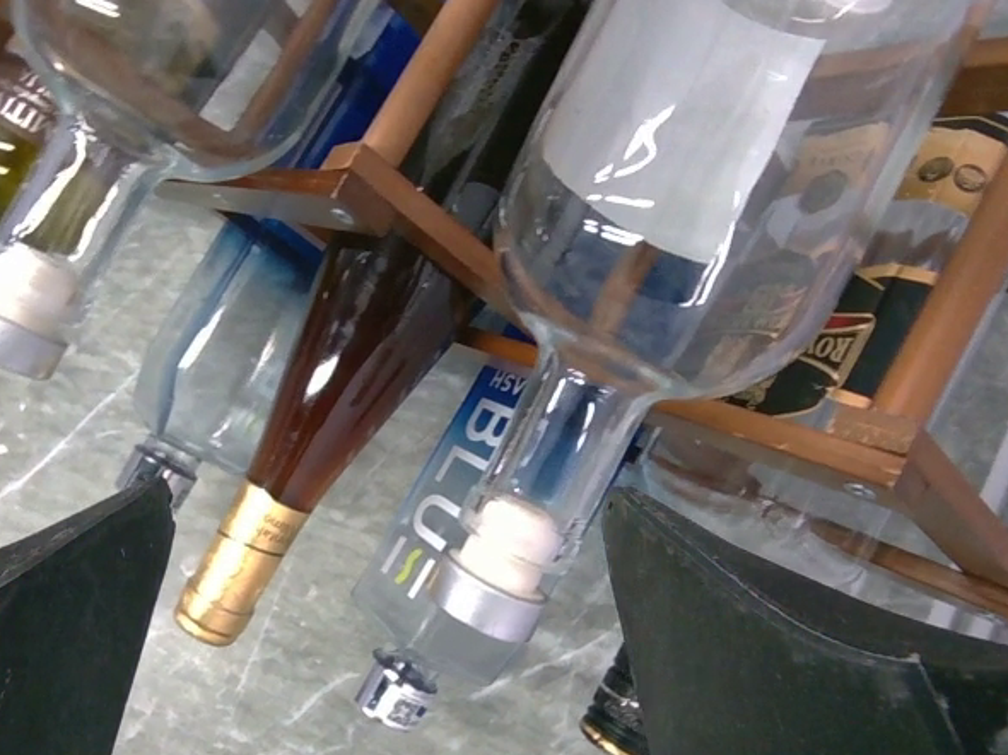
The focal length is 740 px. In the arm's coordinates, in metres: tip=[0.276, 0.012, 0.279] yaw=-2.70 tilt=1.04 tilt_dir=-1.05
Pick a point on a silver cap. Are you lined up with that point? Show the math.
Silver cap: at (395, 692)
Spot straight below the gripper: (456, 515)
Gap right in the image ≈ -0.028 m
Gap up in the image ≈ -0.076 m
Image right, in the arm's axes = (cos(yaw), sin(yaw)) = (cos(-2.70), sin(-2.70)) = (-0.904, -0.427)
Image up, in the arm's axes = (-sin(yaw), cos(yaw)) = (0.427, -0.904)
Move = gap right × image right + gap up × image up = -0.028 × (-0.904, -0.427) + (-0.076) × (0.427, -0.904) = (-0.007, 0.081) m
Target = tip + move = (0.276, 0.012) + (-0.007, 0.081) = (0.269, 0.093) m
Length of the move = √((-0.007)² + 0.081²) = 0.081 m
Lined up (within 0.02 m)? 0.081 ≥ 0.02, so no
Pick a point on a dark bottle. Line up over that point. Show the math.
Dark bottle: at (390, 311)
Spot straight below the gripper: (456, 515)
Gap right in the image ≈ -0.018 m
Gap up in the image ≈ 0.074 m
Image right, in the arm's axes = (cos(yaw), sin(yaw)) = (cos(-2.70), sin(-2.70)) = (-0.904, -0.427)
Image up, in the arm's axes = (-sin(yaw), cos(yaw)) = (0.427, -0.904)
Move = gap right × image right + gap up × image up = -0.018 × (-0.904, -0.427) + 0.074 × (0.427, -0.904) = (0.048, -0.059) m
Target = tip + move = (0.276, 0.012) + (0.048, -0.059) = (0.324, -0.047) m
Length of the move = √(0.048² + (-0.059)²) = 0.076 m
Lined up before the move (within 0.02 m)? 0.076 ≥ 0.02, so no
